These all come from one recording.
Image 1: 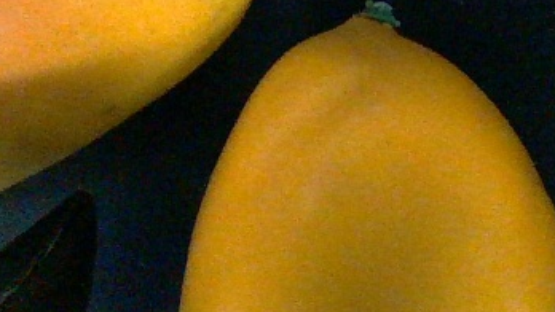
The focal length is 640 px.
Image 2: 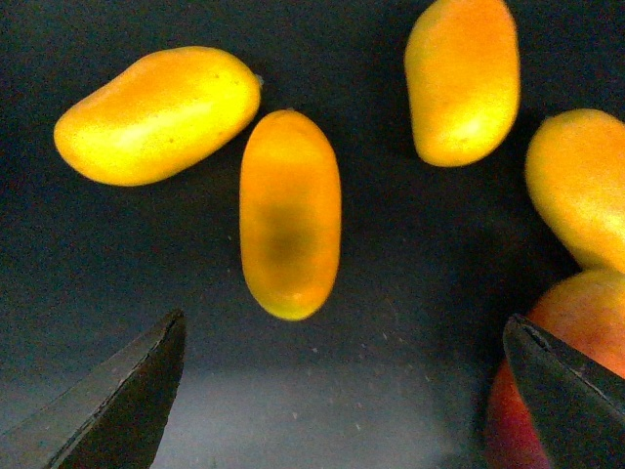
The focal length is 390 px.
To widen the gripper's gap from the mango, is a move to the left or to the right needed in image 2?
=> Right.
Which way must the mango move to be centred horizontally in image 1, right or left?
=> Left.
